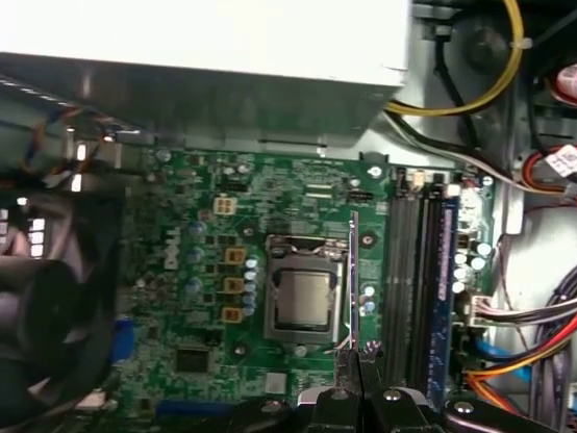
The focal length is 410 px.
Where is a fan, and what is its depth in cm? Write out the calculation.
Location: (58, 236)
Endpoints: (60, 193), (60, 412)
Span in the image = 412 - 193 = 219 px
Actual span ~ 9.1 cm
Depth = focal length * actual span / span in the image = 410 * 9.1 / 219 = 17.0 cm
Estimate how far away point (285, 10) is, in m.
0.12
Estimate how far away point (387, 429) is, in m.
0.09
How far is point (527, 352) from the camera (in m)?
0.22
